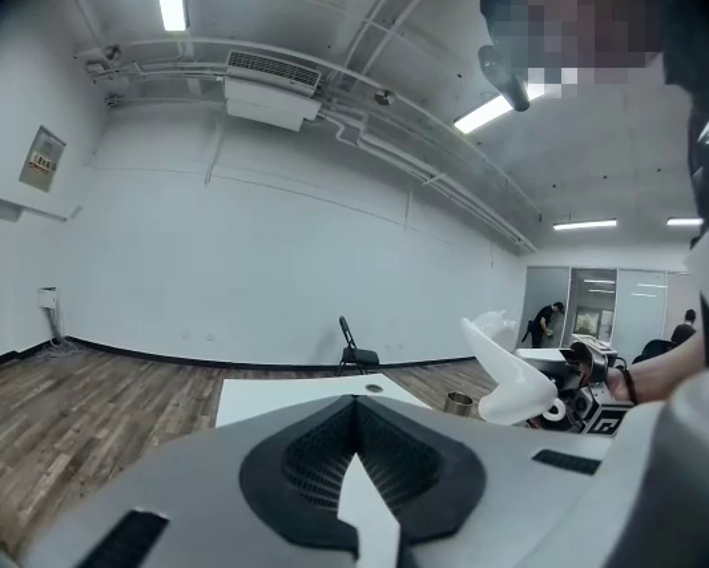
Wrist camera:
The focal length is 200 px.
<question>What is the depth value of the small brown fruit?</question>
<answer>The camera can't see the small brown fruit from here.</answer>
<question>What's the depth to the spot at (434, 141)?</question>
<answer>2.35 m</answer>
<question>Does the spot at (214, 196) sit beyond the 0.9 m mark from the camera? Reply YES or NO.</question>
<answer>YES</answer>
<question>Where in the image can you see the folding chair?</question>
<answer>(351, 350)</answer>
